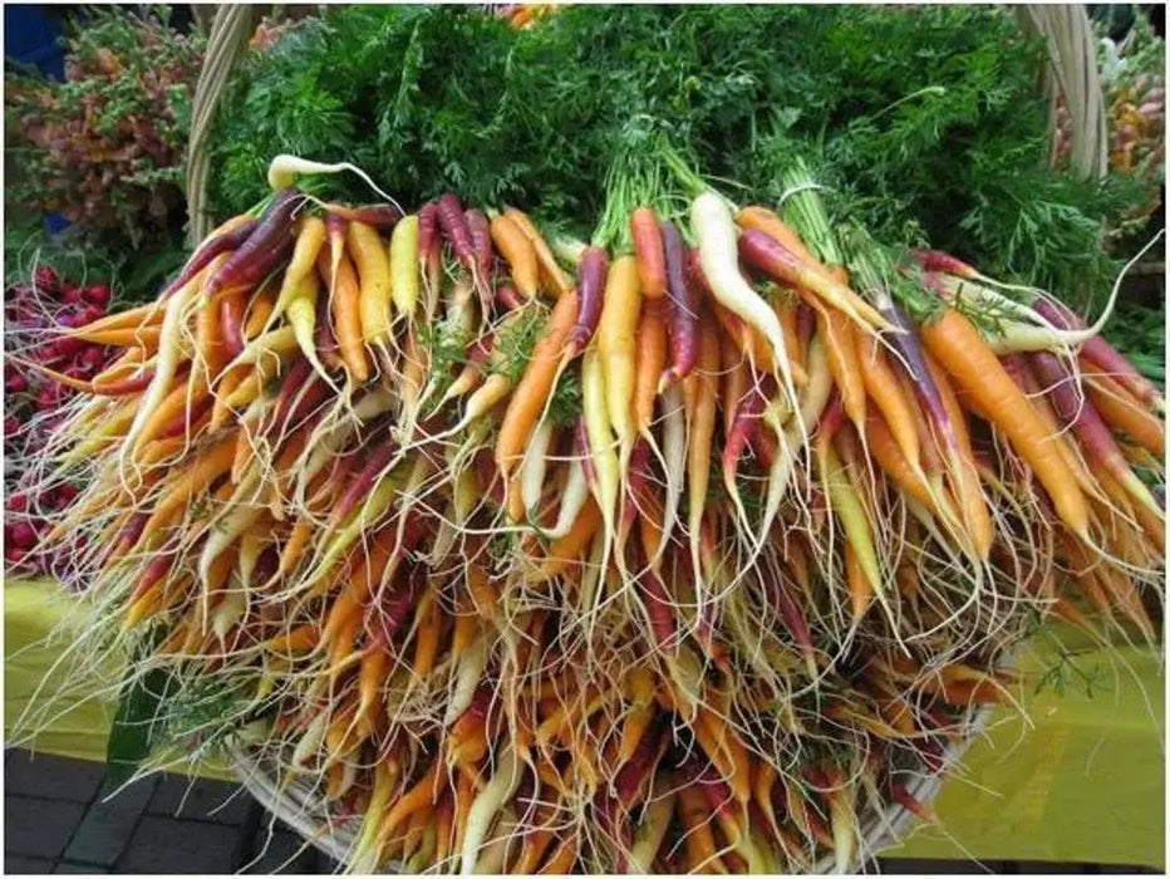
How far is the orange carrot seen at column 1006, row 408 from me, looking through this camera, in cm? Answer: Approx. 97.1 centimeters
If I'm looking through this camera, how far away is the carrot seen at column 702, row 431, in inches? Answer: Approx. 38.3 inches
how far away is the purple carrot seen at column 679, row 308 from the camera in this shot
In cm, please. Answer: Approx. 98.2 centimeters
